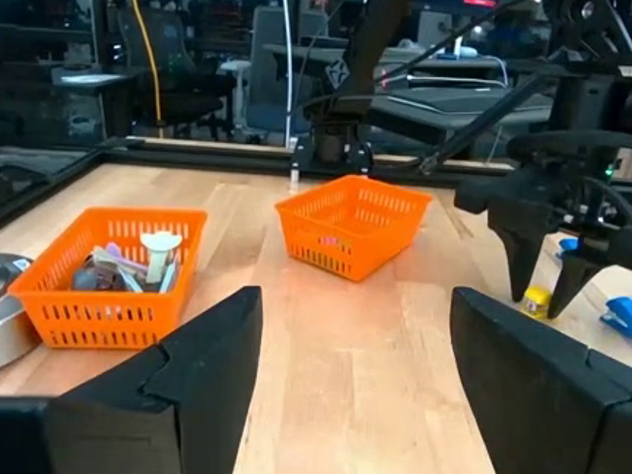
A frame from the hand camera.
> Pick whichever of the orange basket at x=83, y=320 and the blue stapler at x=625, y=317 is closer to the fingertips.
orange basket
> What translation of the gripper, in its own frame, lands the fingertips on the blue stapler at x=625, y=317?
right: 0.269 m, then down: 0.164 m, then forward: 0.268 m
